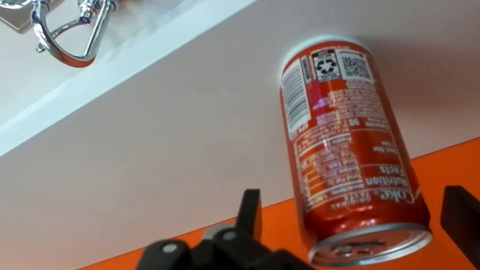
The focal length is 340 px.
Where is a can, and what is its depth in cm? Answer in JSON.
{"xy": [360, 202], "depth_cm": 12.9}
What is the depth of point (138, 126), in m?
0.220
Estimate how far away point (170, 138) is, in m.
0.235
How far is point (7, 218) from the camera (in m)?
0.313
